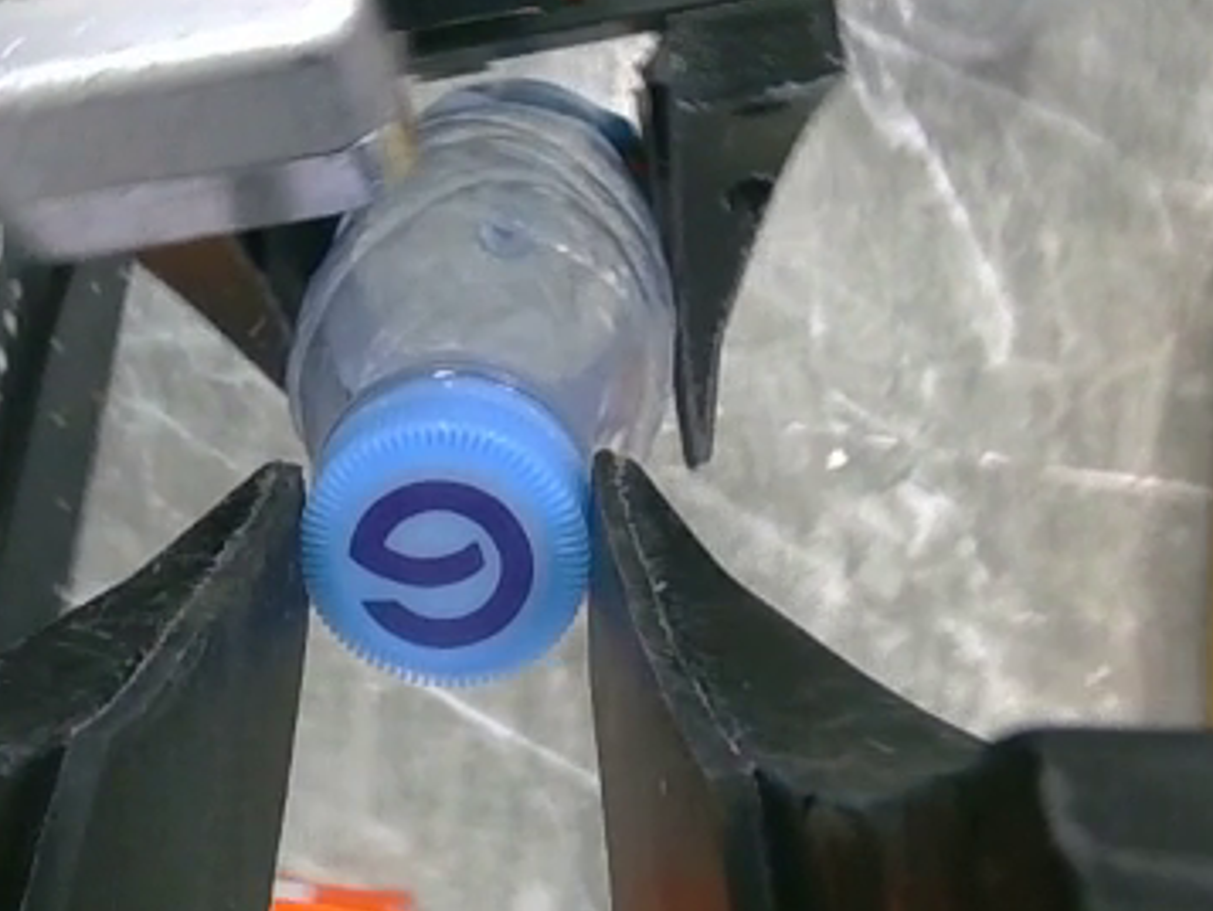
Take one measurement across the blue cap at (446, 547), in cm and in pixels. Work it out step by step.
True size ≈ 3.3 cm
Opposite edges: (446, 379), (446, 681)
Size in pixels = 681 − 379 = 302 px
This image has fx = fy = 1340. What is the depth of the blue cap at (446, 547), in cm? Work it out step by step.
Distance = focal length × true size / size in pixels = 1340 × 3.3 / 302 = 14.6 cm
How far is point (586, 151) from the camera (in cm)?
20.7
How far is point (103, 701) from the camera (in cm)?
8.1
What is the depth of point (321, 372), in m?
0.181
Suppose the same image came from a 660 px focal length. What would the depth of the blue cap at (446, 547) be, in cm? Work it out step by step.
Distance = focal length × true size / size in pixels = 660 × 3.3 / 302 = 7.2 cm
